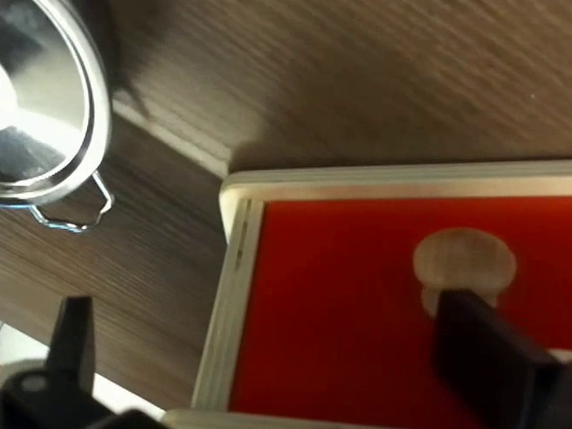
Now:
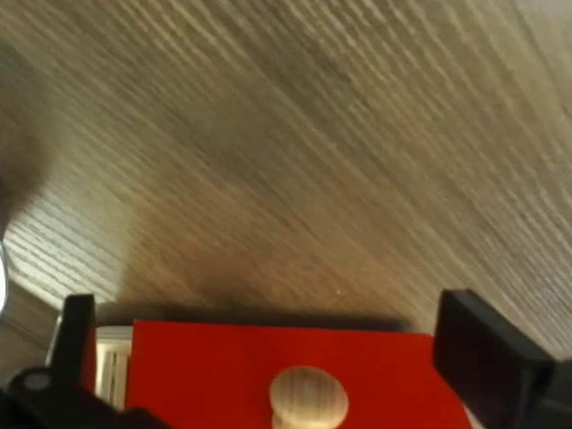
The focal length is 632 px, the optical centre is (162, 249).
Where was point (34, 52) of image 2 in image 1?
out of view
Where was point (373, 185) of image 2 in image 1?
out of view
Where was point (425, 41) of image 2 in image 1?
out of view
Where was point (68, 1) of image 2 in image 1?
out of view
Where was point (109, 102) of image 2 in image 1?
out of view
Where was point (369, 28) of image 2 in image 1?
out of view
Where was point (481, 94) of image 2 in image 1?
out of view
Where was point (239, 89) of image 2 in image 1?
out of view
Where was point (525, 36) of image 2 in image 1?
out of view
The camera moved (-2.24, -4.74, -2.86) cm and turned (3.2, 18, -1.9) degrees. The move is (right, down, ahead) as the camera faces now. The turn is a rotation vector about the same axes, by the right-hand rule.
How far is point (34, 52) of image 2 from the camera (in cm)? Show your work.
Same point in image 1: out of view, so can't triangulate
Estimated depth ≈ 19.0 cm
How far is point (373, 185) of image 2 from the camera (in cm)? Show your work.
Same point in image 1: out of view, so can't triangulate
Estimated depth ≈ 21.2 cm
